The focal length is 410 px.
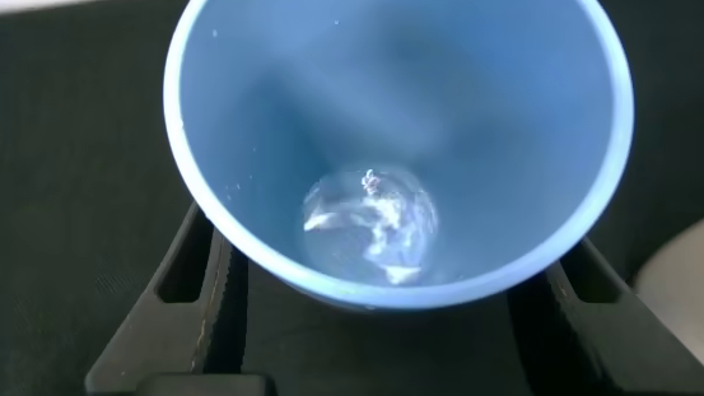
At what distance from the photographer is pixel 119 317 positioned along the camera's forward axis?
0.645ft

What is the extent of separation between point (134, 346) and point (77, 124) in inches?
8.73

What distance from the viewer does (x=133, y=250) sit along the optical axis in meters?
0.209

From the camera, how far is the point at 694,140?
0.682ft

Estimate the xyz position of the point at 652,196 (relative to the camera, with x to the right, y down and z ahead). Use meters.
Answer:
(0.142, -0.001, 0.200)

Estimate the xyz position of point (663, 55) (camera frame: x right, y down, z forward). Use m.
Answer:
(0.166, -0.076, 0.225)

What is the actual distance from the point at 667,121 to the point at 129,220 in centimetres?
28.2

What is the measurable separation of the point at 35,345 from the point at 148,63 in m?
0.169

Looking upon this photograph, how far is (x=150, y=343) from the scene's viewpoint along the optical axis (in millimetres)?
71

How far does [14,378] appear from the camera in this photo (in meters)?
0.189

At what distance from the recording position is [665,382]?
0.224 feet

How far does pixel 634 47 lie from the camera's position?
0.745 ft

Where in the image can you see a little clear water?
(372, 223)

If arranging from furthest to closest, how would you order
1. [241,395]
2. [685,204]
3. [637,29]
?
[637,29] > [685,204] > [241,395]

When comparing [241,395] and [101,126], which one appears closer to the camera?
[241,395]

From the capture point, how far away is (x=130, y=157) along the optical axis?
22.8 centimetres

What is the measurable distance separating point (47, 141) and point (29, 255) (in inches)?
2.73

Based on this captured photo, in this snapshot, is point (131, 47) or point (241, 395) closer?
point (241, 395)
